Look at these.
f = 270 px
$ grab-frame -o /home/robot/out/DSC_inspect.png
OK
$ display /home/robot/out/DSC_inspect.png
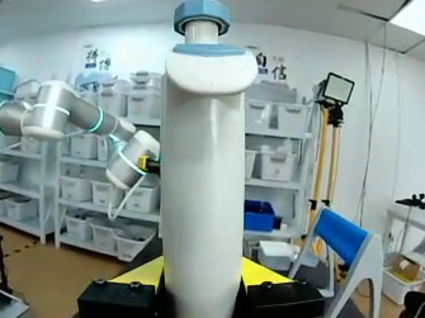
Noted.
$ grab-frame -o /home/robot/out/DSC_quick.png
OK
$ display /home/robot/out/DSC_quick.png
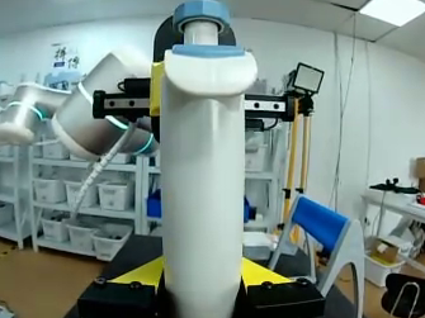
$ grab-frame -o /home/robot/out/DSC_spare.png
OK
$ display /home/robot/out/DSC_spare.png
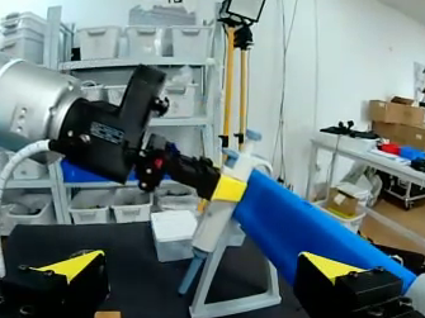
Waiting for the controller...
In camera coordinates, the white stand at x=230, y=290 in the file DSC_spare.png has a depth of 0.47 metres.
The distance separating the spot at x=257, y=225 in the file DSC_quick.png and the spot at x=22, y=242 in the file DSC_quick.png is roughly 2.39 metres.
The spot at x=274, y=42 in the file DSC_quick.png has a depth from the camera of 2.73 metres.
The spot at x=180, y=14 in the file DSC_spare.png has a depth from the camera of 2.14 metres.
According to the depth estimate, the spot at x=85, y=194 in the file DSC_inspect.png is 2.39 metres from the camera.
